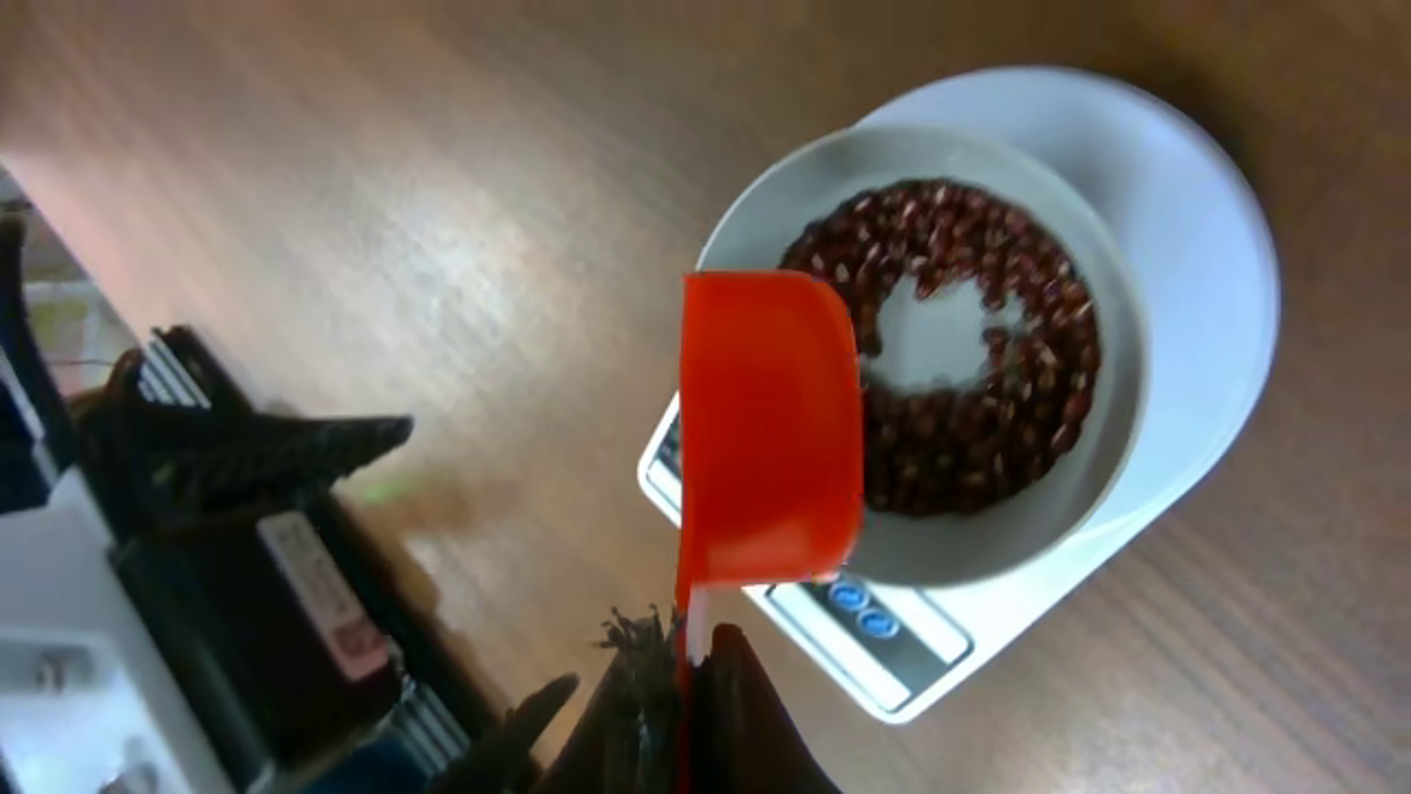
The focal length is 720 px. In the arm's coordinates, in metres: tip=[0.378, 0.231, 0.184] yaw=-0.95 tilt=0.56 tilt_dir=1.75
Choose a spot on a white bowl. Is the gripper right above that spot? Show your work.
White bowl: pixel (944, 334)
Going straight down, the gripper lands at: (933, 432)
Offset right in the image ≈ 0.000 m
Offset up in the image ≈ 0.029 m
Image right, in the arm's axes = (cos(yaw), sin(yaw)) = (cos(-0.95), sin(-0.95)) = (0.582, -0.813)
Image up, in the arm's axes = (-sin(yaw), cos(yaw)) = (0.813, 0.582)
Move = offset right * image right + offset up * image up = 0.000 * (0.582, -0.813) + 0.029 * (0.813, 0.582) = (0.024, 0.017) m
Target = tip + move = (0.378, 0.231) + (0.024, 0.017) = (0.402, 0.248) m
Distance to move = sqrt(0.024^2 + 0.017^2) = 0.029 m
Lined up (within 0.02 m)? 0.029 >= 0.02, so no
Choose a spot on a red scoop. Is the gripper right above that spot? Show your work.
Red scoop: pixel (768, 420)
Going straight down, the gripper lands at: (933, 432)
Offset right in the image ≈ -0.001 m
Offset up in the image ≈ 0.028 m
Image right, in the arm's axes = (cos(yaw), sin(yaw)) = (cos(-0.95), sin(-0.95)) = (0.582, -0.813)
Image up, in the arm's axes = (-sin(yaw), cos(yaw)) = (0.813, 0.582)
Move = offset right * image right + offset up * image up = -0.001 * (0.582, -0.813) + 0.028 * (0.813, 0.582) = (0.022, 0.017) m
Target = tip + move = (0.378, 0.231) + (0.022, 0.017) = (0.400, 0.248) m
Distance to move = sqrt(0.022^2 + 0.017^2) = 0.028 m
Lined up (within 0.02 m)? 0.028 >= 0.02, so no
